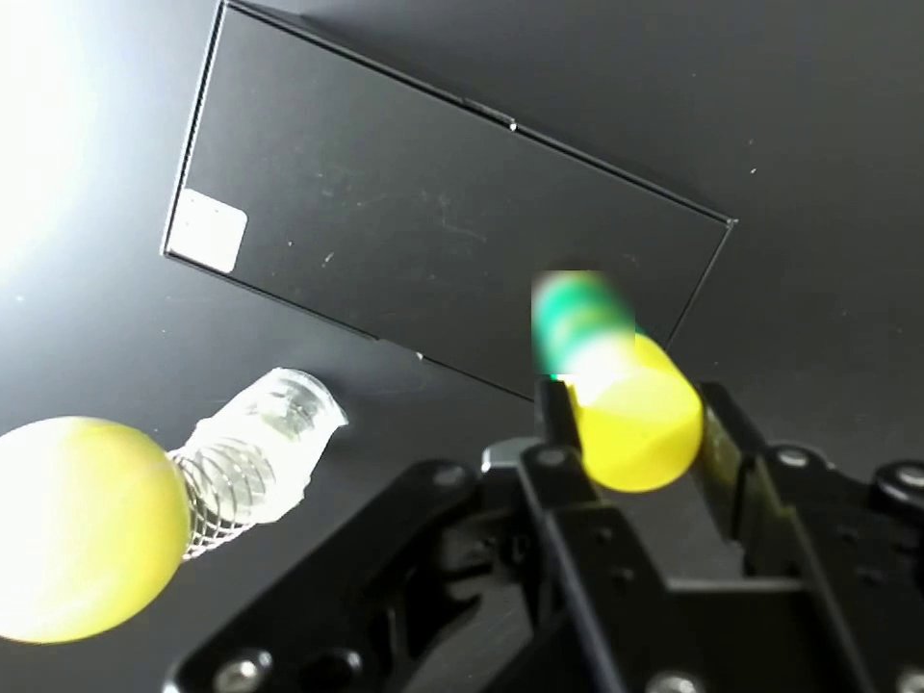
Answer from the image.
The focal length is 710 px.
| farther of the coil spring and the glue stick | The coil spring. |
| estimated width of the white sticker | 27 mm. |
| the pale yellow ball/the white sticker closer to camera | The pale yellow ball. |
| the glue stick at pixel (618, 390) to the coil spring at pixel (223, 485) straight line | 195 mm. |
